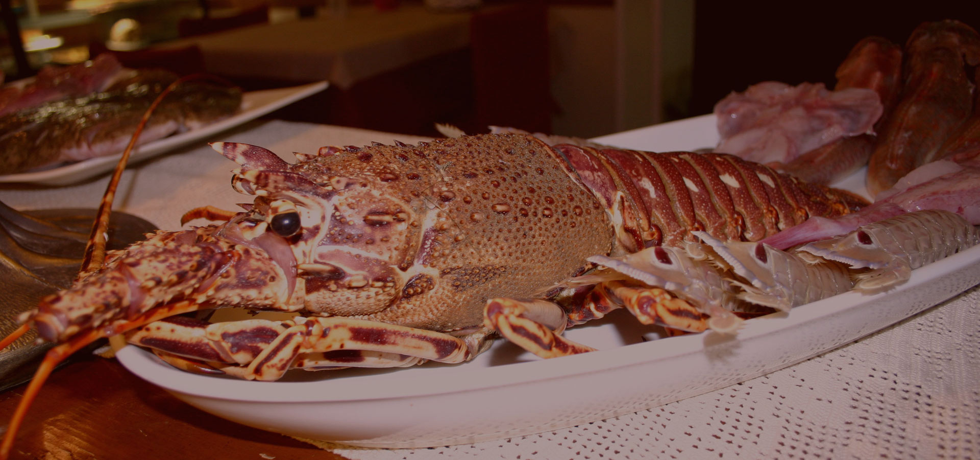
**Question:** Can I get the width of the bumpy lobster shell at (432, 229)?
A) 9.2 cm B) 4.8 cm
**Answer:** A

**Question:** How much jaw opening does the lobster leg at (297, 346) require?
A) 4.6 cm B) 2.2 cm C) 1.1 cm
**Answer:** B

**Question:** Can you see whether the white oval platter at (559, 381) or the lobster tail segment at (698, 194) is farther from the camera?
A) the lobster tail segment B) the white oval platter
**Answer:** A

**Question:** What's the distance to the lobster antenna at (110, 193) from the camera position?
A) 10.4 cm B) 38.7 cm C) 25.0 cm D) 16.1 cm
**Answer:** B

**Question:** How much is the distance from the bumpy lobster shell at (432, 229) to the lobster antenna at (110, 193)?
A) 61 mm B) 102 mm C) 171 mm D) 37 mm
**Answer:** C

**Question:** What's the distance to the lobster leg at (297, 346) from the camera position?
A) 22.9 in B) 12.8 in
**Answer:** B

